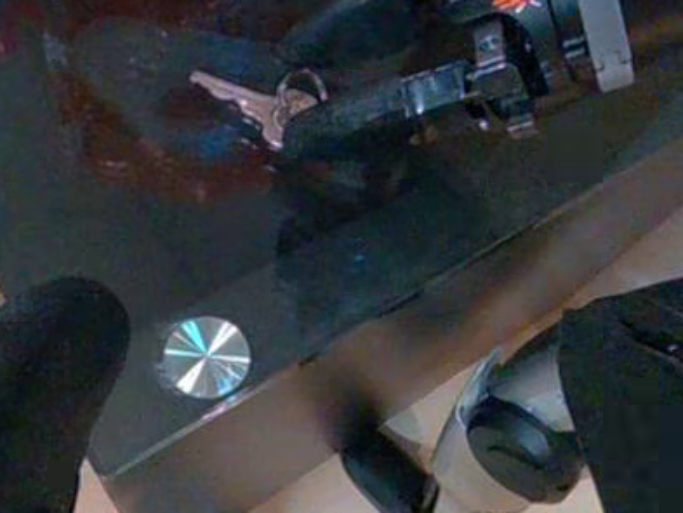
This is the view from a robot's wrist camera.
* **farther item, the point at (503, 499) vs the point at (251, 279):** The point at (503, 499).
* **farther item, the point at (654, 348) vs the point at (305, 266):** The point at (305, 266).
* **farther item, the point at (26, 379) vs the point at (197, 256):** The point at (197, 256).
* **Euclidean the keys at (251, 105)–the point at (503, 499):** 13.7 in.
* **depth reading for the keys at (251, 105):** 11.0 in.
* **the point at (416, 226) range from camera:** 10.7 in.
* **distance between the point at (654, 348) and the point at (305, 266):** 7.1 in.
